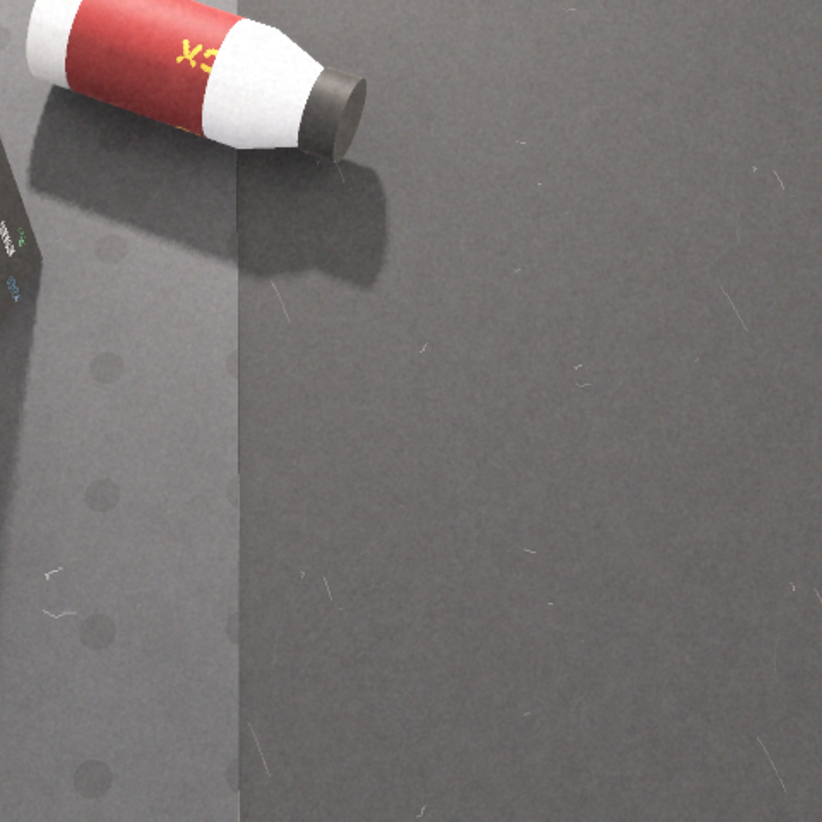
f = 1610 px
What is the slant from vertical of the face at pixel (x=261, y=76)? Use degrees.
~62 degrees
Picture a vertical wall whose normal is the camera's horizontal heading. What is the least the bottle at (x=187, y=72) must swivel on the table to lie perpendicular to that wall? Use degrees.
~73 degrees
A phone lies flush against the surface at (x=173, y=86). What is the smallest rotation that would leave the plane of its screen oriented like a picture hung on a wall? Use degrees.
~35 degrees
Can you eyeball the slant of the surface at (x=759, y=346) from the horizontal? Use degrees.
~0 degrees
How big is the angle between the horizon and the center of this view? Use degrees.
~66 degrees
